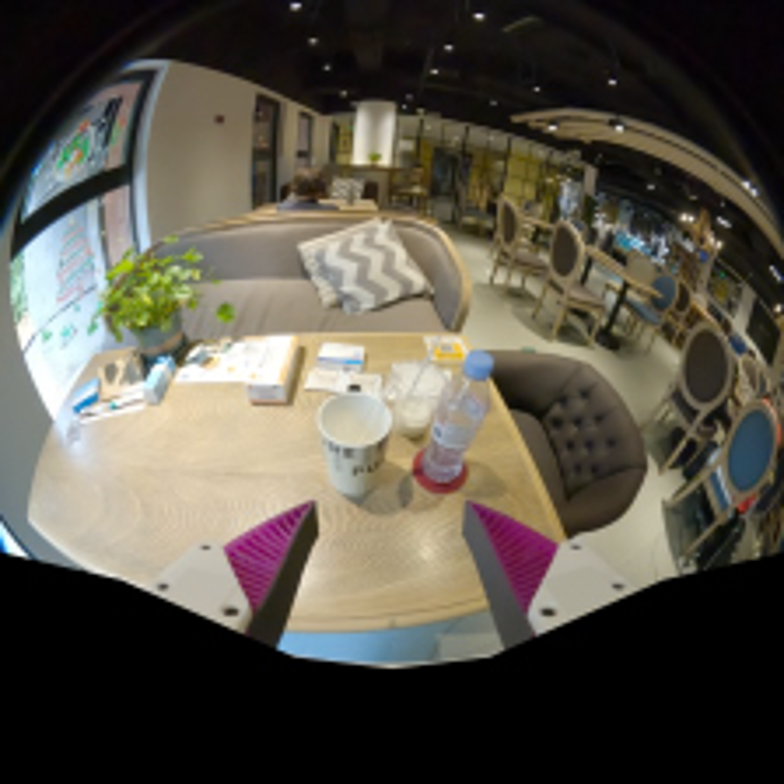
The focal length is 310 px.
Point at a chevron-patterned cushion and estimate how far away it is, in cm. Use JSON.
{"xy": [372, 267], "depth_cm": 124.5}
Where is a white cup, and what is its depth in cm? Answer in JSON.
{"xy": [355, 428], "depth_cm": 40.7}
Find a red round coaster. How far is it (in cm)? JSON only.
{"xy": [421, 477], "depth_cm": 46.1}
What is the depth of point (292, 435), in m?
0.49
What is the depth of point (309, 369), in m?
0.62
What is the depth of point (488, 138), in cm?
419.4
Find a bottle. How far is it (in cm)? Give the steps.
Location: (463, 404)
Edge pixels: (439, 408), (477, 425)
Apparent size = √((477 - 439)² + (425 - 408)²) = 42 px
True size ≈ 5.0 cm
Depth = focal length · true size / apparent size = 310 · 5.0 / 42 = 36.9 cm
